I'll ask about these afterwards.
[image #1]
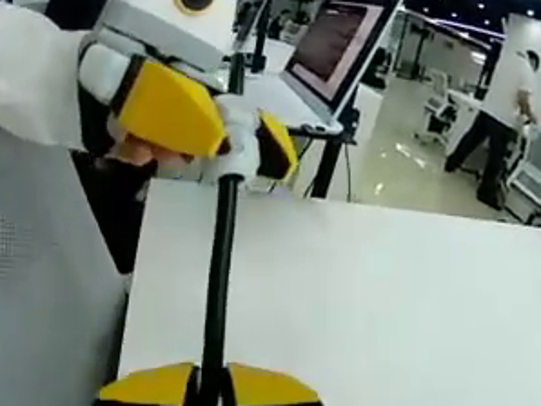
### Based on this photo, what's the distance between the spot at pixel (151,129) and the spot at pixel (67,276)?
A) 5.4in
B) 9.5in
B

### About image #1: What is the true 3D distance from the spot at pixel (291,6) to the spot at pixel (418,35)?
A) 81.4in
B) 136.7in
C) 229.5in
A

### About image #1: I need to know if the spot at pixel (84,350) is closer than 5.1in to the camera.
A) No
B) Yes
A

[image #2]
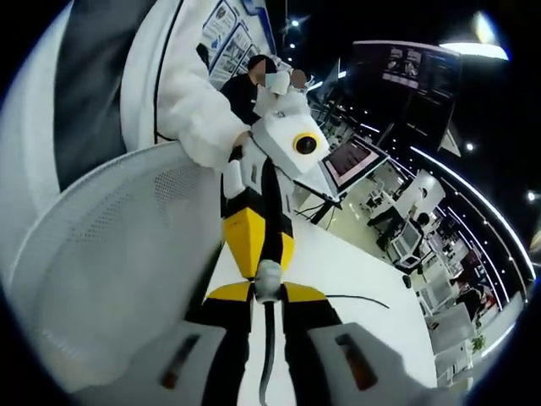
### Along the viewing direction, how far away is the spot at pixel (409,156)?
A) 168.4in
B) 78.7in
A

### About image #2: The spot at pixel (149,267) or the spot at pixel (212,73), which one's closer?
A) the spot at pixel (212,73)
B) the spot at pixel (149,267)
B

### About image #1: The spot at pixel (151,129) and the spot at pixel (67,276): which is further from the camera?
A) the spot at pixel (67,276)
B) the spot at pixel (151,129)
A

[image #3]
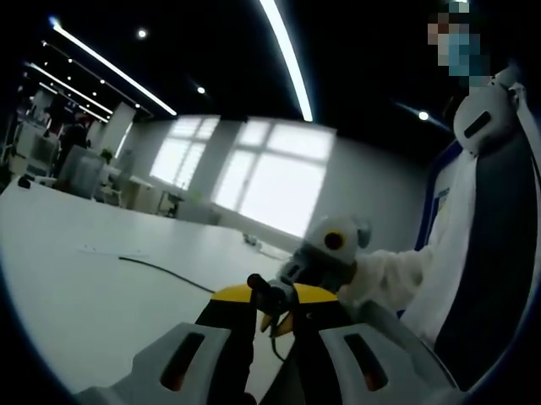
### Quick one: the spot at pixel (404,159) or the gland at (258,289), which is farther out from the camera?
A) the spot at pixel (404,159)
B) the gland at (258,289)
A

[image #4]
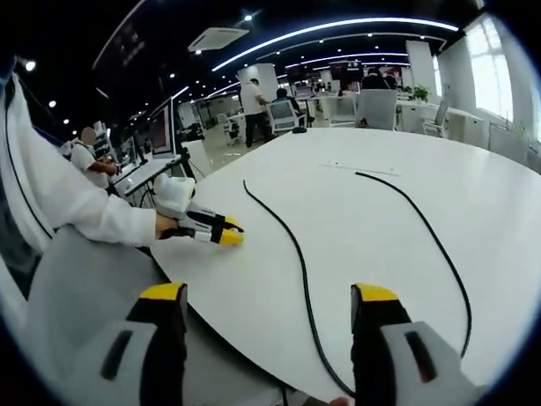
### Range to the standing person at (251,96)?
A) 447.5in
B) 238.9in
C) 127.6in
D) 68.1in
C

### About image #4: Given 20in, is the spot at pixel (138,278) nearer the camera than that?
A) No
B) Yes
B

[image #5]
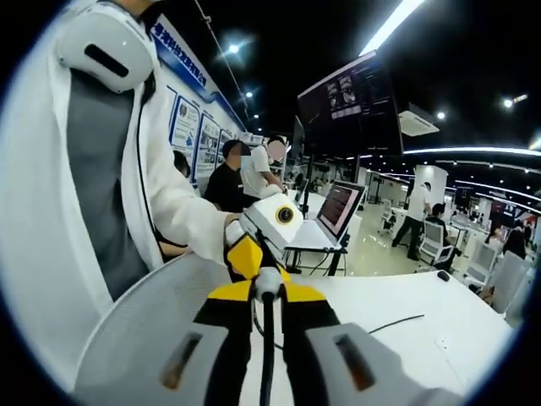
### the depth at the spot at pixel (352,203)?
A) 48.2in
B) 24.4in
B

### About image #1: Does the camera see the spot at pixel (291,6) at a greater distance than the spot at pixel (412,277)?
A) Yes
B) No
A

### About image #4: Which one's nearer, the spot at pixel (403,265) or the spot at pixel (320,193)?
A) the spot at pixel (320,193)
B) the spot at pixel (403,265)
B

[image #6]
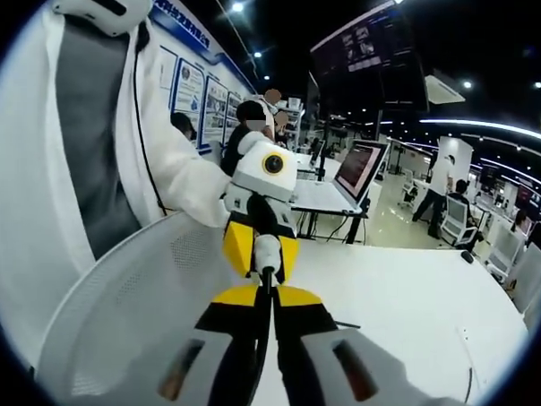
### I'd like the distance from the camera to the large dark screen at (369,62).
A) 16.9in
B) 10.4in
A

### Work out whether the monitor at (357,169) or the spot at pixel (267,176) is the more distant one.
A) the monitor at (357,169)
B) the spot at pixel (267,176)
A

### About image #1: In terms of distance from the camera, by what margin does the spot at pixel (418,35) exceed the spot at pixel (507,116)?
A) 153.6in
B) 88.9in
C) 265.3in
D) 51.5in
B

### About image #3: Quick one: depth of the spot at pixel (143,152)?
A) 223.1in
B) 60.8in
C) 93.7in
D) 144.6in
D

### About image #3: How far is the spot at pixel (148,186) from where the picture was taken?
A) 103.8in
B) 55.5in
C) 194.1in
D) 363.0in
A

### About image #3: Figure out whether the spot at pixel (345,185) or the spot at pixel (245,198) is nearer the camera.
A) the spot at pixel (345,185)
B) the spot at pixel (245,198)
A

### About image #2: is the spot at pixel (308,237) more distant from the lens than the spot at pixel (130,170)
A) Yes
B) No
A

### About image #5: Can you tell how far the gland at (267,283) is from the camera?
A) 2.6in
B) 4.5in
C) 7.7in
B

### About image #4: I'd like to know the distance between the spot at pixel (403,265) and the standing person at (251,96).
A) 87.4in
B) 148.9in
B

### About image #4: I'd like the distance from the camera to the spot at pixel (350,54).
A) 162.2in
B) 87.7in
A

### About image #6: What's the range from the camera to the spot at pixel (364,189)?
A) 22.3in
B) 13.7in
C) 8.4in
A

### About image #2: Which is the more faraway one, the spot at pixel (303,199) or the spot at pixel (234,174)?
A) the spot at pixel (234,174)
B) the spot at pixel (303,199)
B

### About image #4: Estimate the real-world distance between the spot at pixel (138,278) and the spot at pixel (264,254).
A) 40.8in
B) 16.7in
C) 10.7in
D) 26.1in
C

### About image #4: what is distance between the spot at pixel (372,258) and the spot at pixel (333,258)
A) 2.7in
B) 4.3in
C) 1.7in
A

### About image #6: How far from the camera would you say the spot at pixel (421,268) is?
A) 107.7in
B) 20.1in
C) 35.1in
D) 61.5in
B

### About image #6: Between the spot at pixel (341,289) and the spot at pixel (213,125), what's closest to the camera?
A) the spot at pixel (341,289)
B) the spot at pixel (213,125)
A

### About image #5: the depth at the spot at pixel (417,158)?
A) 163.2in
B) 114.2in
A

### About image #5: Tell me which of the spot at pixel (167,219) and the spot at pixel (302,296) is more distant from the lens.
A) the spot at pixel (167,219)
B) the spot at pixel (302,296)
A

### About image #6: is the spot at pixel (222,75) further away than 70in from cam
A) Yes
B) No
A

